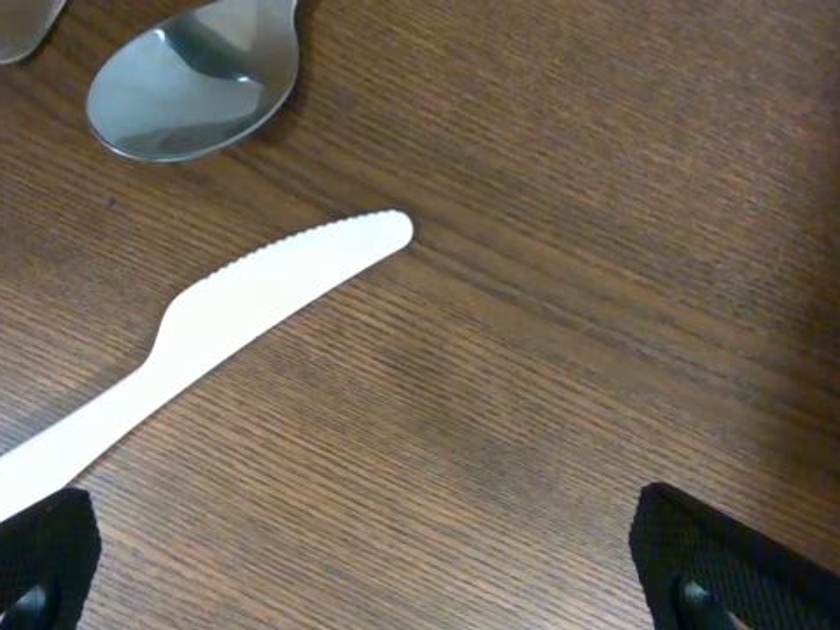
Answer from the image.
From the camera's view, the white plastic knife at (x=252, y=294) is located, with respect to the hand, on the left.
The way the white plastic knife at (x=252, y=294) must go, vertically in the frame, to land at the metal spoon at (x=195, y=84) is up.
In this photo, the way the metal spoon at (x=195, y=84) must go, left or right, to reach the metal utensil at (x=11, y=27) is left.
The answer for where the white plastic knife at (x=252, y=294) is vertically in the image relative to the metal utensil at (x=11, y=27) is down.
